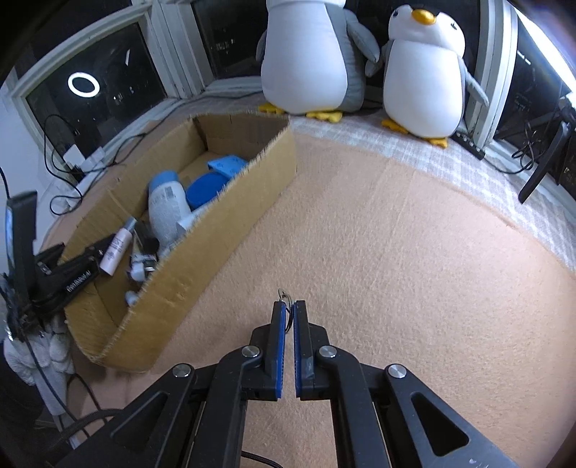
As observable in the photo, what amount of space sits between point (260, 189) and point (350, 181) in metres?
0.10

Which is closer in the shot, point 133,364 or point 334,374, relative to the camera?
point 334,374

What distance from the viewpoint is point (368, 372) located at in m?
0.07

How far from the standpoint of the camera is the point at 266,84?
293mm

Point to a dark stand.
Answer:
[544,162]

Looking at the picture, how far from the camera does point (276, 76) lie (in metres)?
0.27

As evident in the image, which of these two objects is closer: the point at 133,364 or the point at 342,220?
the point at 133,364

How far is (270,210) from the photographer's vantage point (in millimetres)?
215

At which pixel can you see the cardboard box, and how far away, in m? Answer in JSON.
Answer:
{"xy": [230, 212], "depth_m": 0.158}

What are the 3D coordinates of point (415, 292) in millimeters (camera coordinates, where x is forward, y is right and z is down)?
(154, 101, 33)

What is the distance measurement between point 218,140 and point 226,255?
0.17m

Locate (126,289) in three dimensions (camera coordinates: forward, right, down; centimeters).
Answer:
(18.7, -17.3, 4.2)

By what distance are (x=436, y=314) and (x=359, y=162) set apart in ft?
0.60

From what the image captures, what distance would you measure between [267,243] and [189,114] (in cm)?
43.7

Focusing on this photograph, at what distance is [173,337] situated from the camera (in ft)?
0.53

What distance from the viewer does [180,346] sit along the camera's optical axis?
15.7 centimetres

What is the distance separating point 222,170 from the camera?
22.1 centimetres

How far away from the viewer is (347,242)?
186mm

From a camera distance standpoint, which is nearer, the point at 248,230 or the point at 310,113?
the point at 248,230
